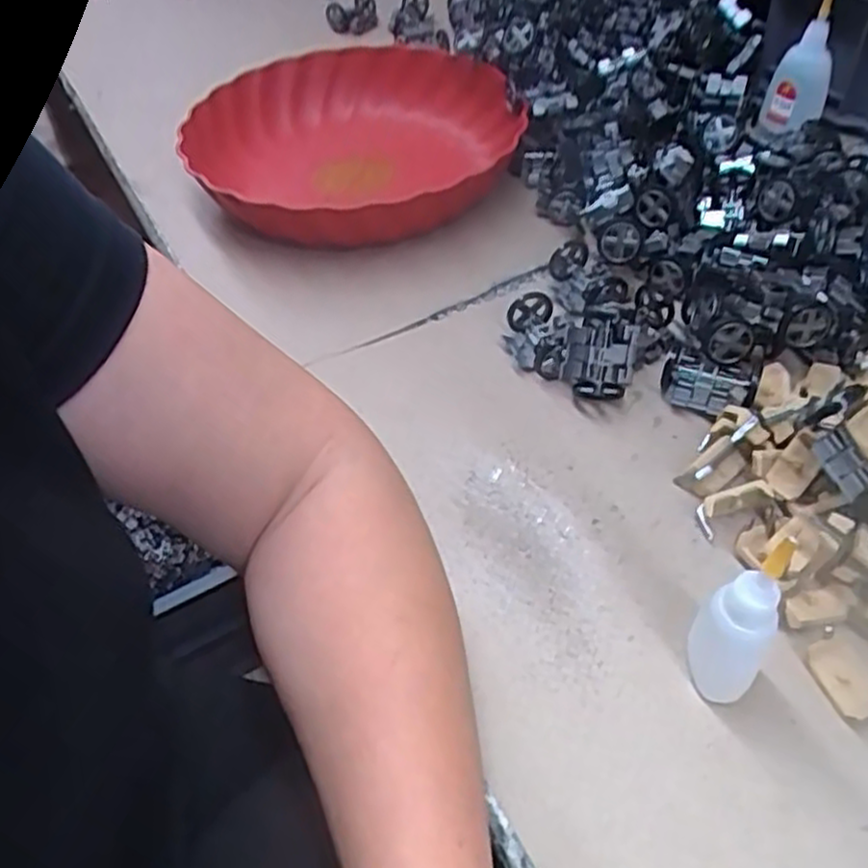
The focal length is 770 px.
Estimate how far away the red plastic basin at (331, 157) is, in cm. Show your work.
Endpoints: (175, 146), (525, 130)
Real size ≈ 28.8 cm
Size in pixels = √((525 - 175)² + (146 - 130)²) = 350 px
Distance from the camera = focal length × real size / size in pixels = 770 × 28.8 / 350 = 63.4 cm
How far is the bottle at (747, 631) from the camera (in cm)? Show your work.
Endpoints: (787, 537), (714, 703)
Real size ≈ 6.7 cm
Size in pixels = √((787 - 714)² + (703 - 537)²) = 181 px
Distance from the camera = focal length × real size / size in pixels = 770 × 6.7 / 181 = 28.5 cm
